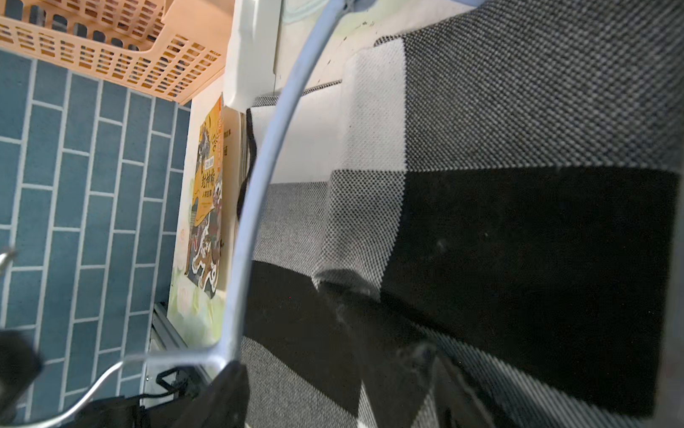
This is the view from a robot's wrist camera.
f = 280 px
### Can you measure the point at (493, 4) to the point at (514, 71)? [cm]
3 cm

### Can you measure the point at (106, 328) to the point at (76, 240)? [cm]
17 cm

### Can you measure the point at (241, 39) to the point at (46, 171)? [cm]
44 cm

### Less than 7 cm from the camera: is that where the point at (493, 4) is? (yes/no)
no

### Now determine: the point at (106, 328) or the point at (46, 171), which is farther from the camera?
the point at (106, 328)

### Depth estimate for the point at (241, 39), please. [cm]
28 cm

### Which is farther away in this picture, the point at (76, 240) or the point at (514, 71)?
the point at (76, 240)

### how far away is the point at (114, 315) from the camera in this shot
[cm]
54 cm

